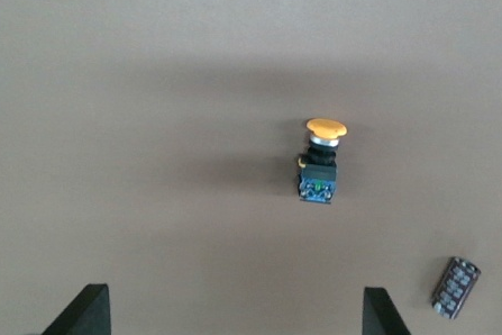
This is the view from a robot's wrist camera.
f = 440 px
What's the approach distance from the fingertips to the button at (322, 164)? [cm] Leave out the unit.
27
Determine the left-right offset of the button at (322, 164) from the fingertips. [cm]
7 right
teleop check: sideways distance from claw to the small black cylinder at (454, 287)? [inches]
8 right
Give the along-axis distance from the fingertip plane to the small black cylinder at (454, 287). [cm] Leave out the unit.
29
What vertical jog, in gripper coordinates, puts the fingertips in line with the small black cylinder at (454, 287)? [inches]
5 down
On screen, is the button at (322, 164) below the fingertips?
no
